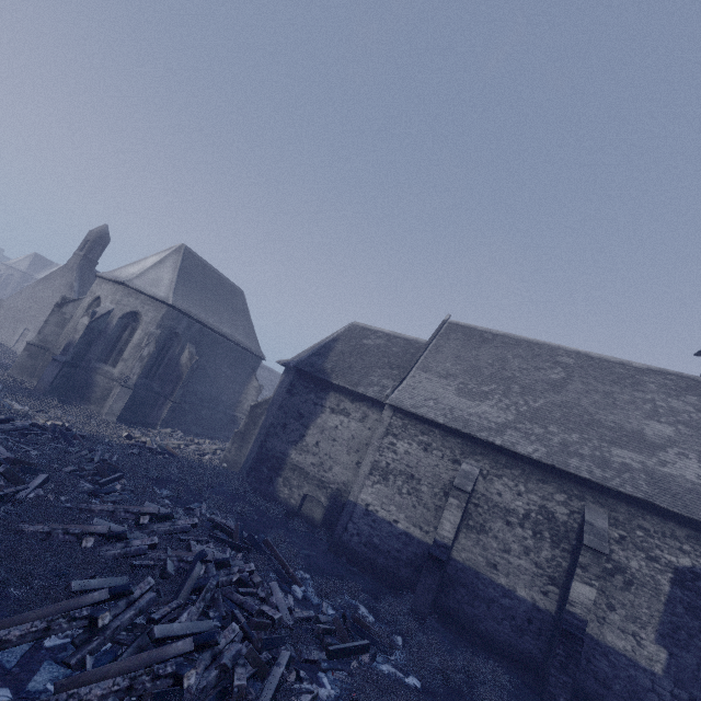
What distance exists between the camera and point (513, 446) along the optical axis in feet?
45.1

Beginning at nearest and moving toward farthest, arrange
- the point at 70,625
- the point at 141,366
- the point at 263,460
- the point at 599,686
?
the point at 70,625 → the point at 599,686 → the point at 263,460 → the point at 141,366

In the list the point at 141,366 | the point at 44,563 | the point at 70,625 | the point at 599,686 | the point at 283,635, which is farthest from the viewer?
the point at 141,366

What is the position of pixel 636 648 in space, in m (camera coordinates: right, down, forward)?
(8.84, 9.21, 10.82)

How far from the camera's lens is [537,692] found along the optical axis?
11.0 meters

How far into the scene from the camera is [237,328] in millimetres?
27984

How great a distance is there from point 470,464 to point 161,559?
36.4ft

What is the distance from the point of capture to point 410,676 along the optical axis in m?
8.91

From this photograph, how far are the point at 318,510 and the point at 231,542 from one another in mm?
6886

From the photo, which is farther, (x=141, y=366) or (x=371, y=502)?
(x=141, y=366)

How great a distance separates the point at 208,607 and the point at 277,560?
11.6 feet

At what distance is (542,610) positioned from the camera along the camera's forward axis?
12.0m

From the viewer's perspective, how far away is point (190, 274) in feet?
80.6

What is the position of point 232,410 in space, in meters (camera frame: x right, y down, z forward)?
(-9.71, 4.92, 28.89)

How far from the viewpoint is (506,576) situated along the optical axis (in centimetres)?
1266

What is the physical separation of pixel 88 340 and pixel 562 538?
80.6ft

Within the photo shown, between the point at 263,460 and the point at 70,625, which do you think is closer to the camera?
the point at 70,625

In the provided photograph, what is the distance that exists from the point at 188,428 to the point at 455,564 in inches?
788

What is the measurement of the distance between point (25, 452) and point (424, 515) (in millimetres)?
14203

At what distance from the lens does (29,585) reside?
655 centimetres

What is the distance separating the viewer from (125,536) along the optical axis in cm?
846

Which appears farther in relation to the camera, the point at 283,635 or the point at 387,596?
the point at 387,596

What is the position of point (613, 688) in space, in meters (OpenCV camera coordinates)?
(8.04, 10.32, 10.70)
